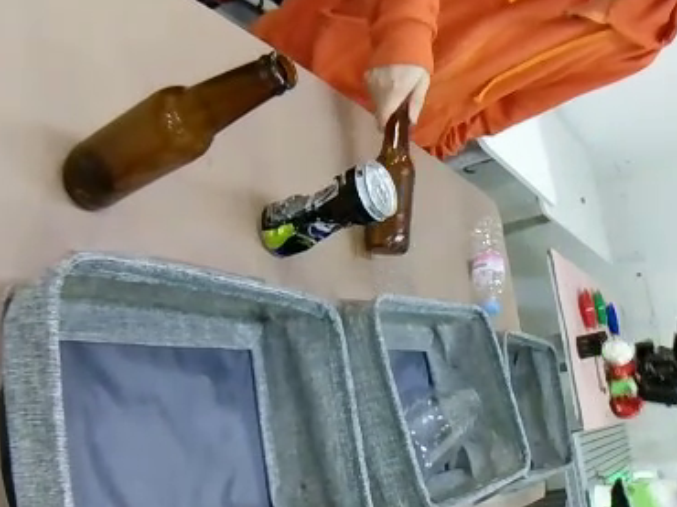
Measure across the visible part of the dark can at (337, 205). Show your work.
True span ≈ 13.6 cm
Edges: (261, 236), (392, 183)
Span in pixels = √((392 - 261)² + (236 - 183)²) = 141 px
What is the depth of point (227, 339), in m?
0.546
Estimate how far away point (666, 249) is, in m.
3.399
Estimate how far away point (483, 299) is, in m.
1.114
